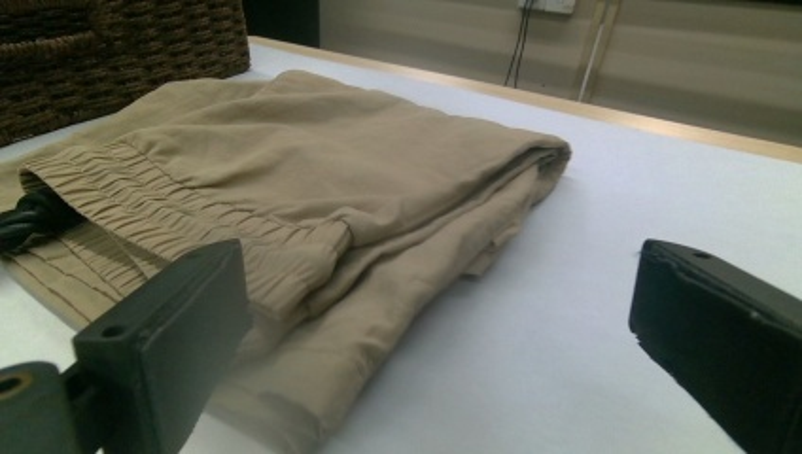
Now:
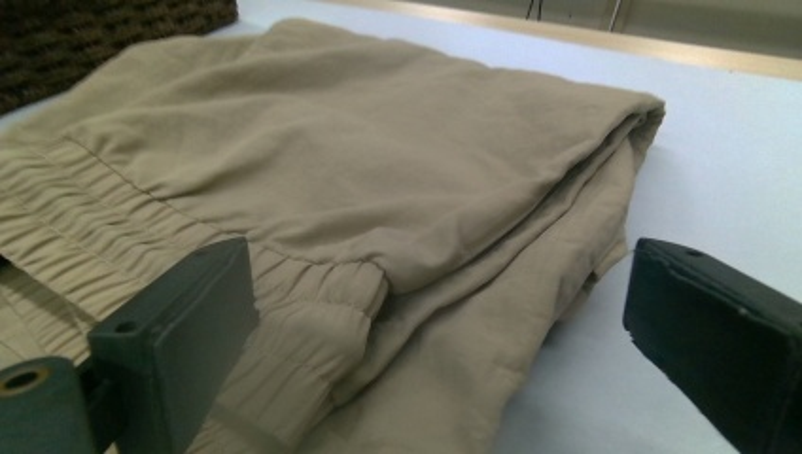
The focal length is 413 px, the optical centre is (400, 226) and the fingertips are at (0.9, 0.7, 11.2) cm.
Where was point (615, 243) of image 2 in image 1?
[510, 224]
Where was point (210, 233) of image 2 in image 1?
[228, 210]
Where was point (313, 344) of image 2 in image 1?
[298, 262]
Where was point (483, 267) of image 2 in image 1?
[417, 233]
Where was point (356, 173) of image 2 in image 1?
[337, 179]
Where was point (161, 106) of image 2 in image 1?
[193, 125]
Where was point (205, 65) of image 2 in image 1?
[224, 100]
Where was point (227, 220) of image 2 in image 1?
[240, 203]
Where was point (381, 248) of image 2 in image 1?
[347, 212]
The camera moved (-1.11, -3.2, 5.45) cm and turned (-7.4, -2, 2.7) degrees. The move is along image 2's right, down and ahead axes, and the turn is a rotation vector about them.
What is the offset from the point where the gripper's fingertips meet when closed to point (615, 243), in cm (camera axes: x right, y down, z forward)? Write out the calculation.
Match in image 1: (510, 224)
Lens distortion: small
Without the rotation = (510, 224) rotated by (7.4, 2, -2.7) degrees = (525, 164)
Shift in x = 525 − 615 = -90 px
Pixels from centre = 525 − 400 = 125 px
Depth = (focal length × move right − pixels from centre × move ahead) / shift = (413 × (-1.11) − 125 × 5.45) / (-90) = (-458.43 − 681.25) / (-90) = -1139.68 / (-90) = 12.7 cm
Right of the camera = (x − centre x) × depth / focal length = (615 − 400) × 12.7 / 413 = 6.6 cm
Down from the camera = (y − centre y) × depth / focal length = (243 − 226) × 12.7 / 413 = 0.5 cm
From the fingertips = (right, down, depth) − fingertips = (6.6, 0.5, 12.7) − (0.9, 0.7, 11.2) = (5.7, -0.2, 1.5) cm
Between the fingers? no
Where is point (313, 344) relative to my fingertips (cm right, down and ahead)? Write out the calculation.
Match in image 1: (298, 262)
Lens distortion: small
Without the rotation = (298, 262) rotated by (7.4, 2, -2.7) degrees = (314, 213)
Shift in y = 213 − 344 = -131 px
Pixels from centre = 213 − 226 = -13 px
Depth = (focal length × move down − pixels from centre × move ahead) / shift = (413 × (-3.2) − (-13) × 5.45) / (-131) = (-1321.6 − (-70.85)) / (-131) = -1250.75 / (-131) = 9.5 cm
Right of the camera = (x − centre x) × depth / focal length = (313 − 400) × 9.5 / 413 = -2.0 cm
Down from the camera = (y − centre y) × depth / focal length = (344 − 226) × 9.5 / 413 = 2.7 cm
From the fingertips = (right, down, depth) − fingertips = (-2.0, 2.7, 9.5) − (0.9, 0.7, 11.2) = (-2.9, 2.0, -1.7) cm
Between the fingers? maybe
